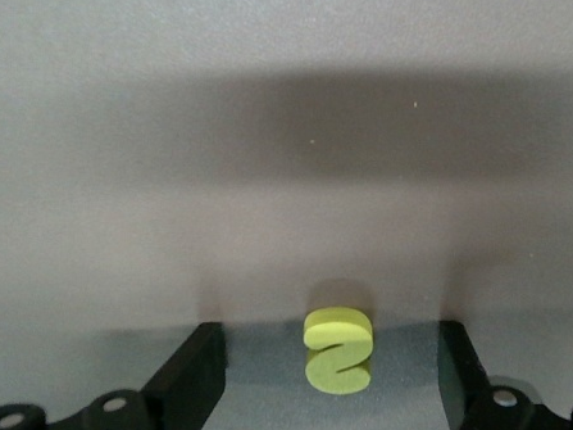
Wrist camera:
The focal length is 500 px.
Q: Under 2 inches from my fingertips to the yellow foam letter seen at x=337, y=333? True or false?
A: true
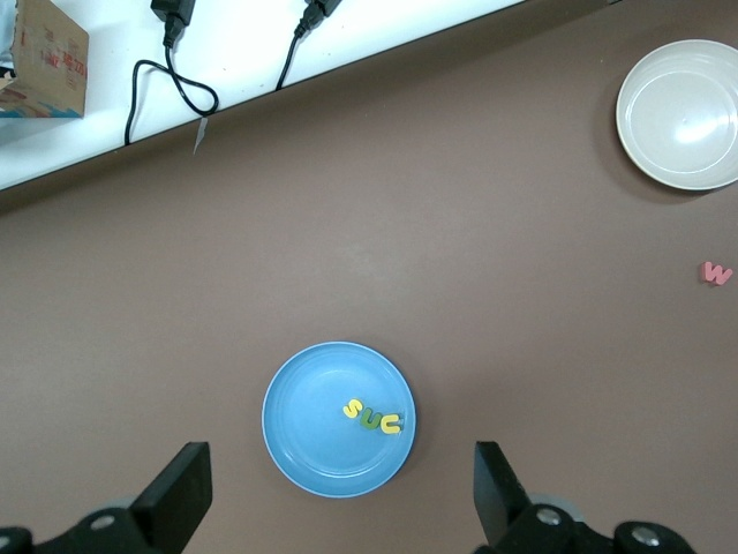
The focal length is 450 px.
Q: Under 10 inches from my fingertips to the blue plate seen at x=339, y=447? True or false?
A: false
